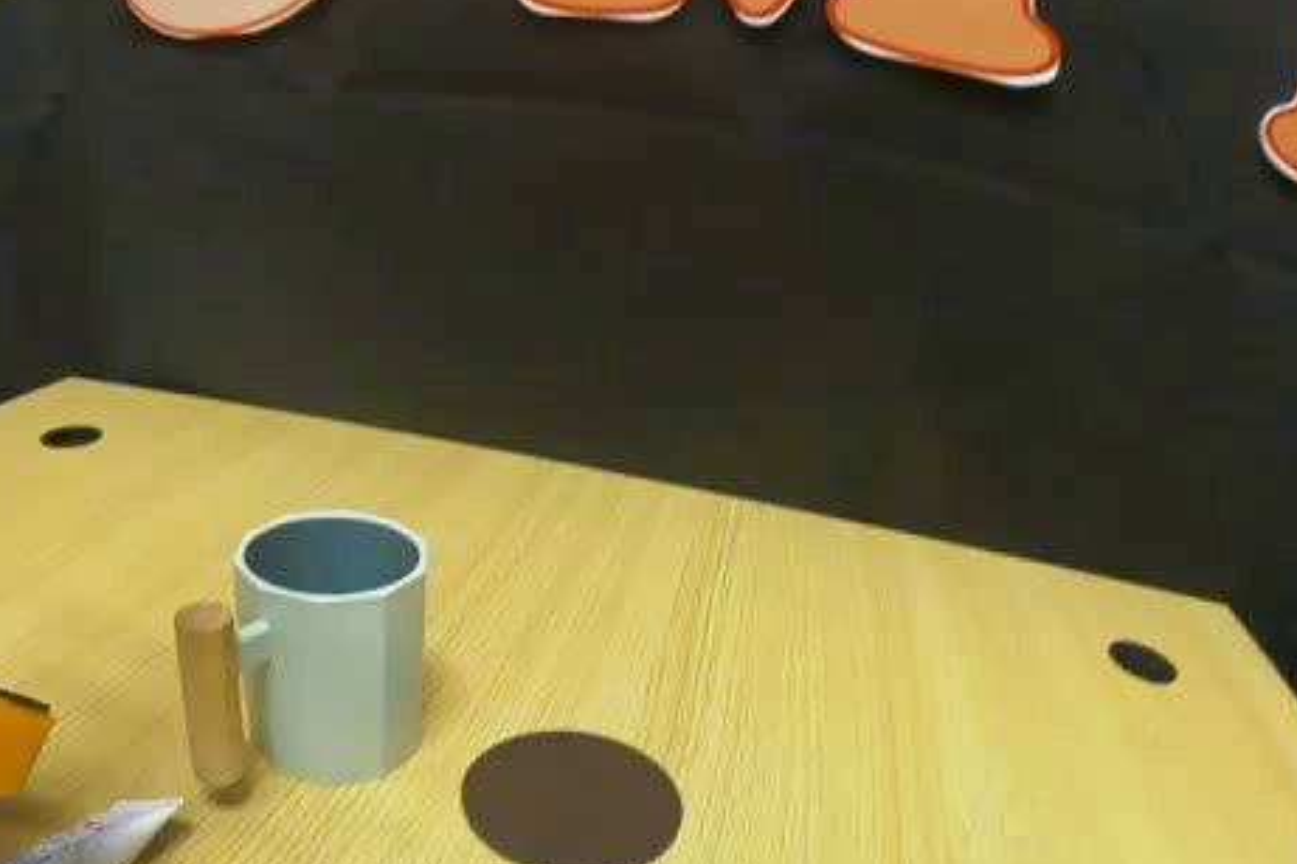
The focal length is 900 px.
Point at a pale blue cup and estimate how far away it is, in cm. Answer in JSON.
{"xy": [336, 643], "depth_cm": 32.0}
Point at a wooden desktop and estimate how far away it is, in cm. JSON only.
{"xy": [963, 854], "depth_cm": 33.4}
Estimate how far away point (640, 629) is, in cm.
49.4
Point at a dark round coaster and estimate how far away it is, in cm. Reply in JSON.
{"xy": [569, 800], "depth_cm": 35.7}
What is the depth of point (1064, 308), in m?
0.515
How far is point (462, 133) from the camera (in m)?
0.613
